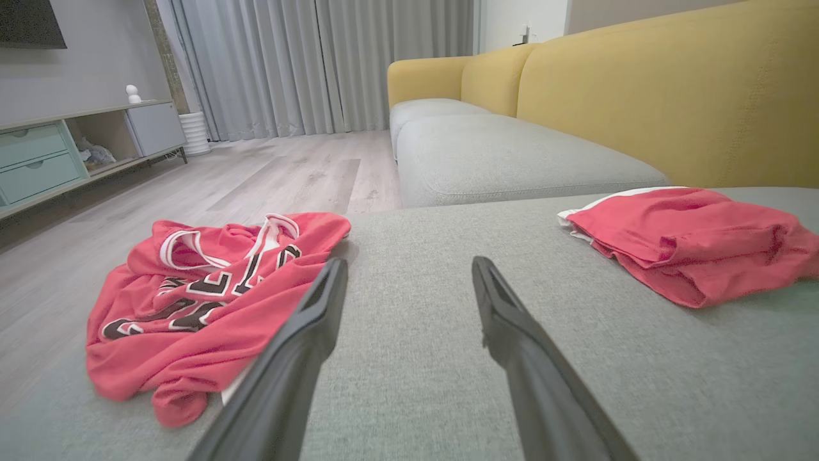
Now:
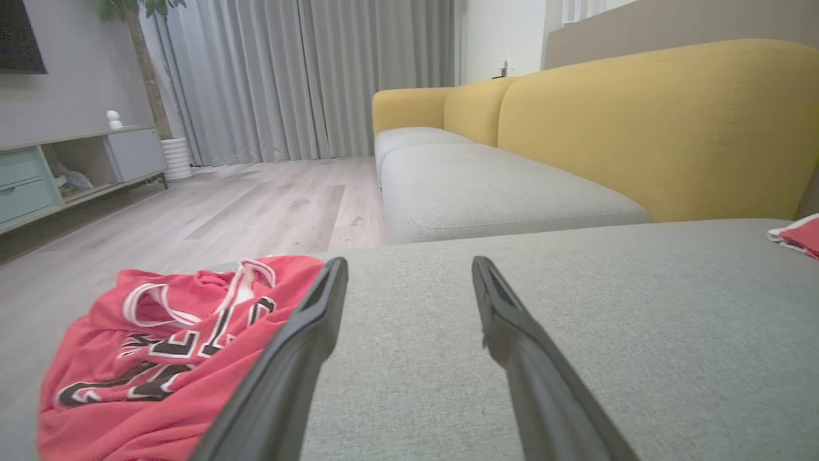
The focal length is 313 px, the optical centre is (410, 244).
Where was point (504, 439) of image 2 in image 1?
hidden
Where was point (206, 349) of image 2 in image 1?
[238, 289]
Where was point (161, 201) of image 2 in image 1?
[182, 174]
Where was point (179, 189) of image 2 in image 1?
[198, 163]
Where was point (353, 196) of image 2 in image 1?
[368, 169]
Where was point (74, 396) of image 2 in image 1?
[119, 329]
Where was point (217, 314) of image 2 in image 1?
[248, 258]
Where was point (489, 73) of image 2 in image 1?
[510, 40]
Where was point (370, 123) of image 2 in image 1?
[385, 97]
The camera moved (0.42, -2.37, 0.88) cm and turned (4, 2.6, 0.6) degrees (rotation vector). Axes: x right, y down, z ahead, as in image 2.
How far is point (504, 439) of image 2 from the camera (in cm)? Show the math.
Match in image 1: hidden, so can't triangulate
Depth by eye ≈ 18.6 cm
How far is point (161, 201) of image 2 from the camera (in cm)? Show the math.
Match in image 1: (182, 174)
Lens distortion: small
Corrected for the turn = (182, 174) rotated by (-4, -2.6, -0.6) degrees = (162, 197)
Parallax in y = 197 − 201 = -4 px, too small to triangulate
Depth by eye ≈ 219.3 cm
